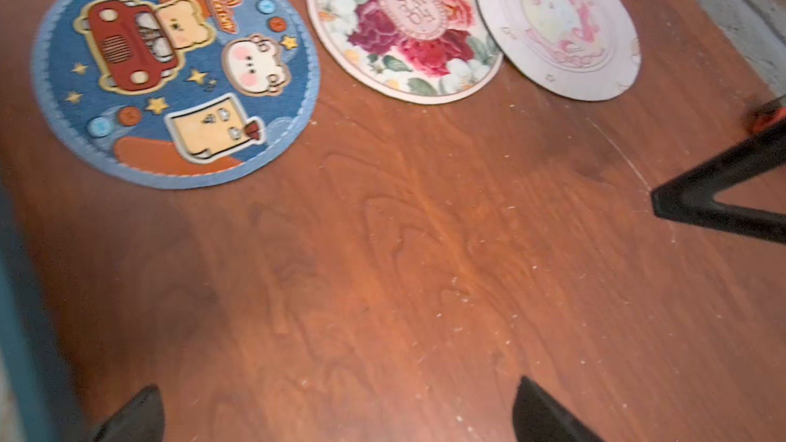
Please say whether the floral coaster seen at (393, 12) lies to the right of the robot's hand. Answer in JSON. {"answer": true}
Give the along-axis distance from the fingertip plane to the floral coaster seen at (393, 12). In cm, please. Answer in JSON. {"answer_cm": 27.0}
